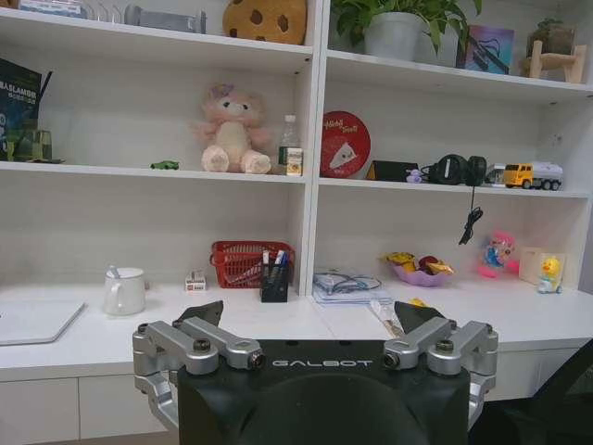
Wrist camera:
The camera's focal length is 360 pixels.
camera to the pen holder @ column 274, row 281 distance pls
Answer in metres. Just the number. 0.983
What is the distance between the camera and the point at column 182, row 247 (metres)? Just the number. 1.204
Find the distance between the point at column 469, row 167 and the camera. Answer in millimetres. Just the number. 1130
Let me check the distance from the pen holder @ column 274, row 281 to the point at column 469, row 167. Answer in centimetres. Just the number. 70.4
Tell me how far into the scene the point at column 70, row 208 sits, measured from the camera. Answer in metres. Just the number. 1.116
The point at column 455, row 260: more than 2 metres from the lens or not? No
